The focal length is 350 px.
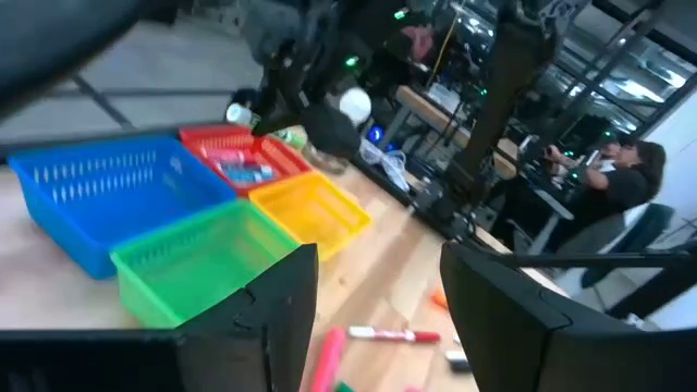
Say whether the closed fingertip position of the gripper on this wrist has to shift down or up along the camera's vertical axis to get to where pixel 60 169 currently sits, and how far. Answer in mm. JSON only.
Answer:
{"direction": "up", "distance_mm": 45}

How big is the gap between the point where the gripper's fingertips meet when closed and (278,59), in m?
0.238

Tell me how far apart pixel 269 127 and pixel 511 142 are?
7.107 ft

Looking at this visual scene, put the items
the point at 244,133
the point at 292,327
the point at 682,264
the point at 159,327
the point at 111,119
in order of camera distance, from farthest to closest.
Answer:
1. the point at 111,119
2. the point at 682,264
3. the point at 244,133
4. the point at 159,327
5. the point at 292,327

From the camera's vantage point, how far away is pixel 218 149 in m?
0.487

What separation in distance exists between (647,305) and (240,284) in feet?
2.220

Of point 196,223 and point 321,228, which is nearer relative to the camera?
point 196,223

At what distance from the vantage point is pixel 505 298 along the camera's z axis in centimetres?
7.1

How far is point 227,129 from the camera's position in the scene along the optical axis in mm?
485

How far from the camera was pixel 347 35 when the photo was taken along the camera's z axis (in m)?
0.311

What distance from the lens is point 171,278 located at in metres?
0.327

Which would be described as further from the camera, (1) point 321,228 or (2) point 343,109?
(2) point 343,109

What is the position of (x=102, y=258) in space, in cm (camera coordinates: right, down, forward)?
(-19.2, 4.6, 27.1)

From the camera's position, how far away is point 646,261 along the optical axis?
0.582 m

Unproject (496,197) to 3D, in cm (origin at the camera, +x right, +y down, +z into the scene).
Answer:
(99.0, -1.1, 239.9)

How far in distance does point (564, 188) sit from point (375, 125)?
1.306 meters

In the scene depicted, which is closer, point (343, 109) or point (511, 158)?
point (343, 109)

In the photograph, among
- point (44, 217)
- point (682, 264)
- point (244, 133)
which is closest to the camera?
point (44, 217)

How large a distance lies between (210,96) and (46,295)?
2619 millimetres

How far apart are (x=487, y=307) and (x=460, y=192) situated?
0.643 m

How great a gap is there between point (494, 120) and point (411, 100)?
1.483 m

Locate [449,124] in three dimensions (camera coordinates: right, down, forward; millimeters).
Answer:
(549, -416, 1965)

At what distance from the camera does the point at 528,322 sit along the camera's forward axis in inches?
2.51

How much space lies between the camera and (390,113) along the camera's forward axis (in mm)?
2602

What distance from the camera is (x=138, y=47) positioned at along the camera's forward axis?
102.70 inches

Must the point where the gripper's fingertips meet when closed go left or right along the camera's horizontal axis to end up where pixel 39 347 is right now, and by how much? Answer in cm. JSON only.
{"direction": "left", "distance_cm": 4.1}

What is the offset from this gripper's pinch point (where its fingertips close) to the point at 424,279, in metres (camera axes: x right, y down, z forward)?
(0.106, 0.108, 0.449)
